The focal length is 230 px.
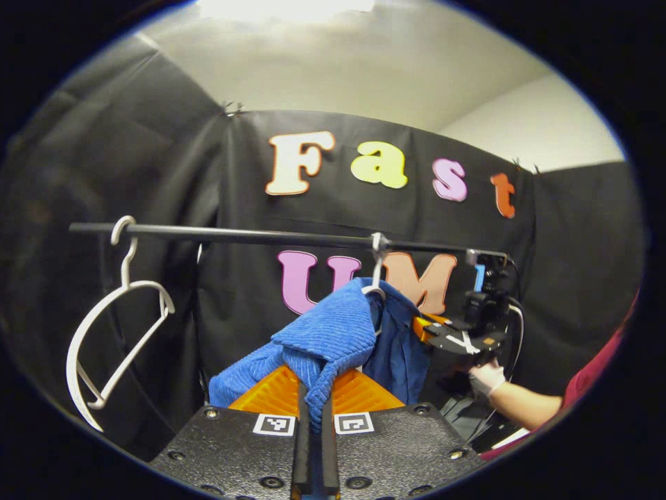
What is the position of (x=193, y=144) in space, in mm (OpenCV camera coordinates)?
(-483, -432, 585)

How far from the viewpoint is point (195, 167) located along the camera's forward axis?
2.071 feet

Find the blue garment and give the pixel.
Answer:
(328,333)

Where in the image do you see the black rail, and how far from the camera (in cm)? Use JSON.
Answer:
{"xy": [259, 238], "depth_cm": 24.9}

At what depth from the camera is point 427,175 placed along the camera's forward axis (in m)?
0.840

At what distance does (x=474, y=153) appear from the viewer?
2.941 feet

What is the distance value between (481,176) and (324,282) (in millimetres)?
979

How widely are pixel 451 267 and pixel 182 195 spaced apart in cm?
105.1

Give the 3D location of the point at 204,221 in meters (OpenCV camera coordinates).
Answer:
(-0.454, -0.120, 0.685)

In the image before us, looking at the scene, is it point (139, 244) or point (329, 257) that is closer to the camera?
point (139, 244)

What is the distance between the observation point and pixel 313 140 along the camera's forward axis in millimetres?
791

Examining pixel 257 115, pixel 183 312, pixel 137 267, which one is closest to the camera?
pixel 137 267

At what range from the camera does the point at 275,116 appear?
0.785m

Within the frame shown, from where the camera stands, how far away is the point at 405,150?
834 millimetres

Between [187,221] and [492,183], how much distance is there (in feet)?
4.608

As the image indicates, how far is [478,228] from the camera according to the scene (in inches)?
34.19

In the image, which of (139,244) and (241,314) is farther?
(241,314)

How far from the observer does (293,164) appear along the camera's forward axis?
784mm

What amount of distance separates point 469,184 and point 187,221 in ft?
3.922
